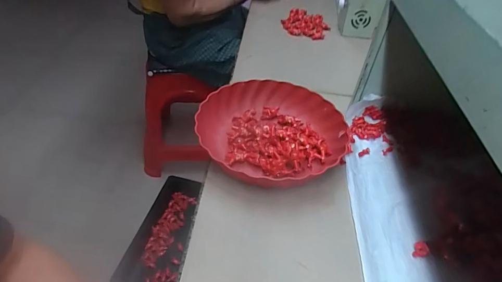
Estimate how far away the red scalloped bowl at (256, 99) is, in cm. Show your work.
Endpoints: (194, 130), (348, 130)
True size ≈ 26.0 cm
Apparent size = 348 − 194 = 154 px
Focal length ≈ 330 px
Distance = focal length × true size / apparent size = 330 × 26.0 / 154 = 55.7 cm
